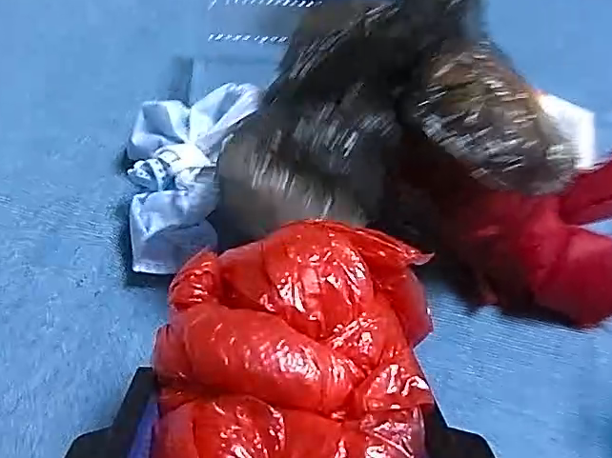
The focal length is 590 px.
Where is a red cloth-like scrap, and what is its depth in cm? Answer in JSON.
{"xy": [551, 238], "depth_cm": 19.0}
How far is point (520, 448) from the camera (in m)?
0.173
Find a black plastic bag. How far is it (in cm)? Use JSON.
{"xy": [389, 95], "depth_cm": 17.3}
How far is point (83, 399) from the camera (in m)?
0.175
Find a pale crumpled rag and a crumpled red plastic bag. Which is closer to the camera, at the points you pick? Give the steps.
Pale crumpled rag: at (179, 162), depth: about 20.7 cm
Crumpled red plastic bag: at (289, 419), depth: about 9.3 cm
Depths: 9.3 < 20.7
Answer: crumpled red plastic bag
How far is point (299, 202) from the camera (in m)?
0.168
